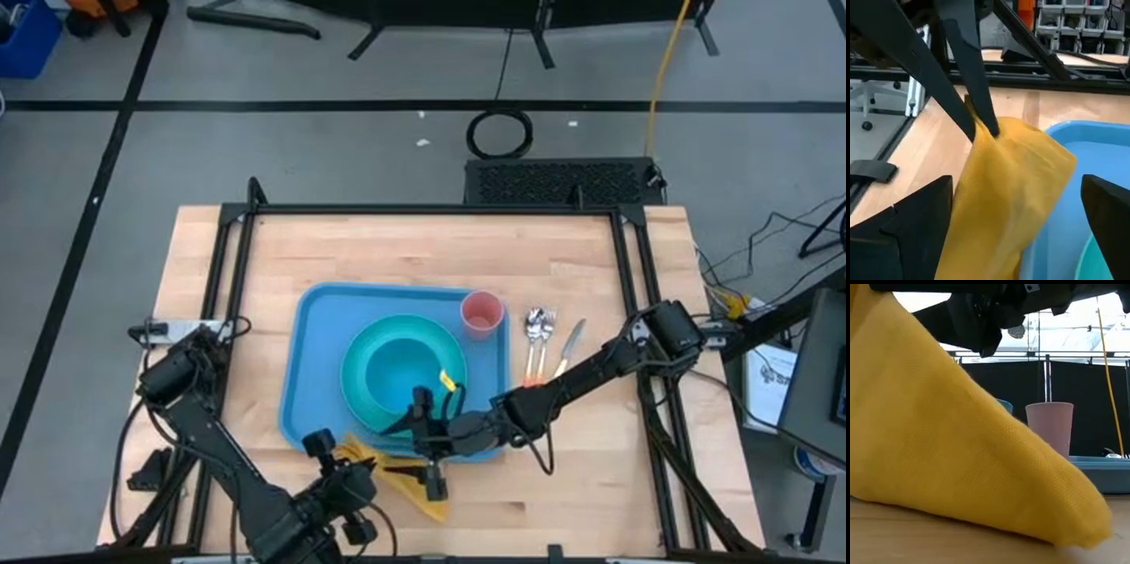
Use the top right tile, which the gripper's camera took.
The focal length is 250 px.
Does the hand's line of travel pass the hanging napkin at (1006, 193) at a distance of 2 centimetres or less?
yes
